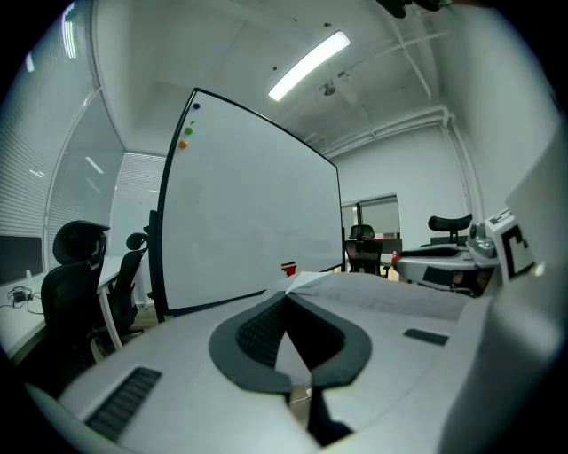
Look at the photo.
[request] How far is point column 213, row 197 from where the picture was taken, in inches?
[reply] The camera sees point column 213, row 197 at a depth of 17.3 in.
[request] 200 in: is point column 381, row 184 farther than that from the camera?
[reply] nope
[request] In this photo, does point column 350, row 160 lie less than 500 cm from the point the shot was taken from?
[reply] yep
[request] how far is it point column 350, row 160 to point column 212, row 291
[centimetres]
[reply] The straight-line distance between point column 350, row 160 and point column 212, row 291 is 325.7 cm.
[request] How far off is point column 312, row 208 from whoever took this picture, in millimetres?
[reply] Point column 312, row 208 is at a depth of 830 mm.
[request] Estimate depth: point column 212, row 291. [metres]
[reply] Point column 212, row 291 appears at a camera distance of 0.411 m.
